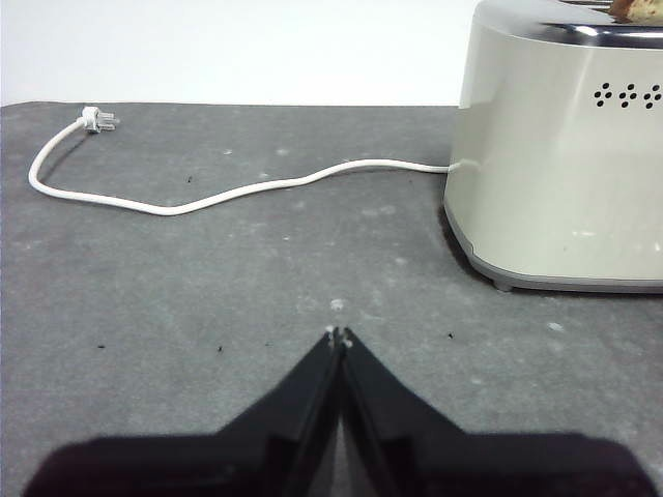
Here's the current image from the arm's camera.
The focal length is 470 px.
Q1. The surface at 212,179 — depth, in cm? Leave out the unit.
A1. 49.3

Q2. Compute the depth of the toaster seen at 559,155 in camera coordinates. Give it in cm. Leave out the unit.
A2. 27.6

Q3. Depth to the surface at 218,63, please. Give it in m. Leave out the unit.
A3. 0.694

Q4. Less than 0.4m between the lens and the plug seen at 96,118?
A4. No.

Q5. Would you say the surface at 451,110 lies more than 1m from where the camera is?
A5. No.

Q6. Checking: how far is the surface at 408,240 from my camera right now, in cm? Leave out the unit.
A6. 40.1

